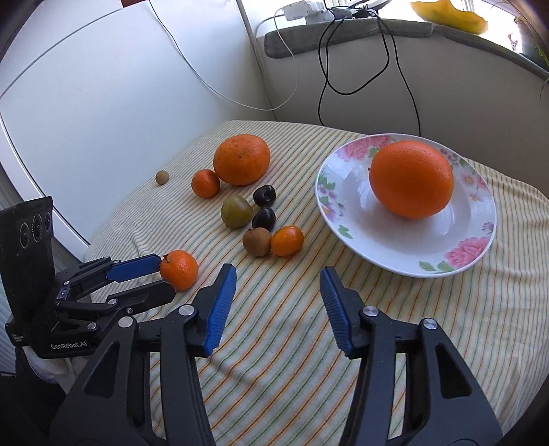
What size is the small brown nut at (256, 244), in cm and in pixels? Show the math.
Real span: about 2.4 cm
Edges: (256, 228), (256, 256)
Apparent span = 256 - 228 = 28 px
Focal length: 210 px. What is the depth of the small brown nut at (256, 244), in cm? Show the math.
Distance from the camera = focal length * real span / apparent span = 210 * 2.4 / 28 = 18.0 cm
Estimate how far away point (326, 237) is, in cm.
18.0
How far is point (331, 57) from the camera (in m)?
0.353
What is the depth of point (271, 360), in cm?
11.9
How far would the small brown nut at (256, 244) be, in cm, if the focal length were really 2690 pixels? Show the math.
Distance from the camera = focal length * real span / apparent span = 2690 * 2.4 / 28 = 230.6 cm
